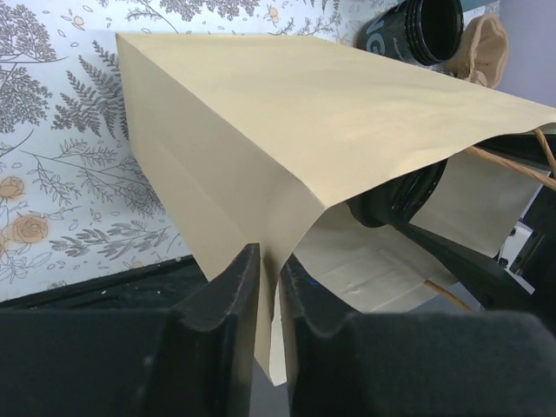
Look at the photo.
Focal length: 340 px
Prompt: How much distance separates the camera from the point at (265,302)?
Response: 14.3cm

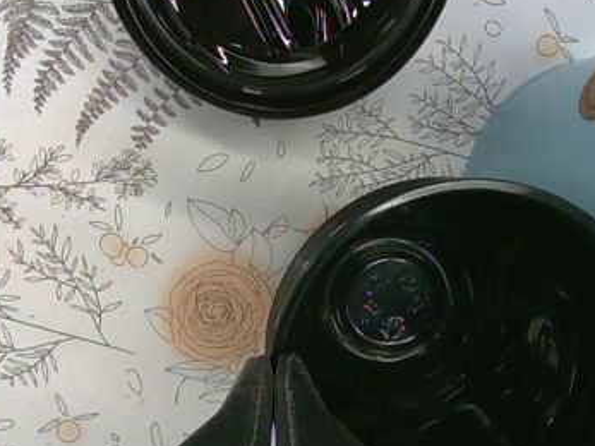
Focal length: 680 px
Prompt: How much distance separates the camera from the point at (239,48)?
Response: 18.6cm

